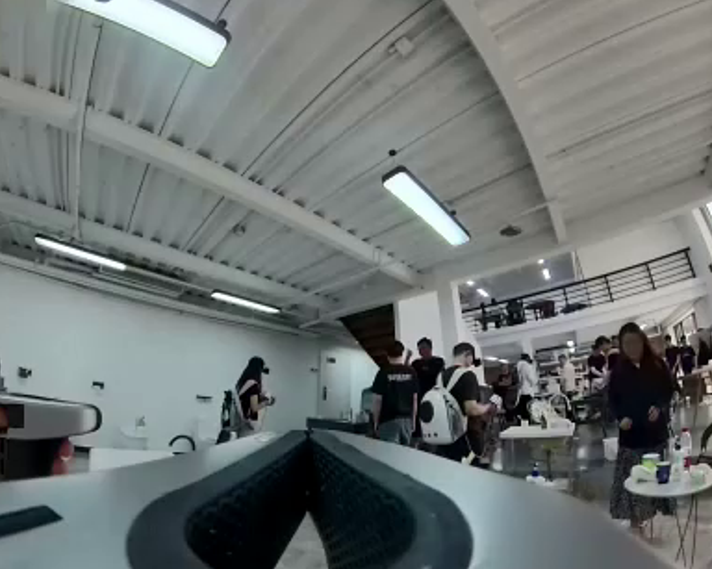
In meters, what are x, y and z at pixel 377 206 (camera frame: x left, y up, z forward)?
(-0.207, 0.726, 2.594)

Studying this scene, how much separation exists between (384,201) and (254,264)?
6.477ft

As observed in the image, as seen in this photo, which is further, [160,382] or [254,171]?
[160,382]

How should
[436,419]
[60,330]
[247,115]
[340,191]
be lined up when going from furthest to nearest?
[60,330] → [340,191] → [436,419] → [247,115]

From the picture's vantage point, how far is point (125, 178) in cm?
187.2

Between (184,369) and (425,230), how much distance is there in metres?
4.355

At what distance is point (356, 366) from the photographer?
5.578 metres

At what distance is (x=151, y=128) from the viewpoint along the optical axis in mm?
1521

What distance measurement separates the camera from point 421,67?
138.1 centimetres

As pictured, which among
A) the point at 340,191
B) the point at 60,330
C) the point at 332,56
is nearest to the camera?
the point at 332,56

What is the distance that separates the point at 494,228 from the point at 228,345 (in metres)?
4.668

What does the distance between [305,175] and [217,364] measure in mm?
3998

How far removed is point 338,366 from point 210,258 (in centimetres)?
318.0

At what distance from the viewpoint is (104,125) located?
4.242ft

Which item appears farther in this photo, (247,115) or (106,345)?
(106,345)

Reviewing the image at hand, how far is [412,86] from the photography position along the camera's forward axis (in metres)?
1.493

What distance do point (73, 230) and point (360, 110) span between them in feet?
10.290

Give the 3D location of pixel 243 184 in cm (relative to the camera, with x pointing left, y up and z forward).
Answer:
(89.1, 82.8, 209.1)

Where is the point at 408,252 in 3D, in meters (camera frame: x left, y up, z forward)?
(-0.654, 0.389, 3.472)

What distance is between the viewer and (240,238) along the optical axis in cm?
296.7

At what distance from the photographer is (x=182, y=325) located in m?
4.292

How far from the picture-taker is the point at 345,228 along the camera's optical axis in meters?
2.928
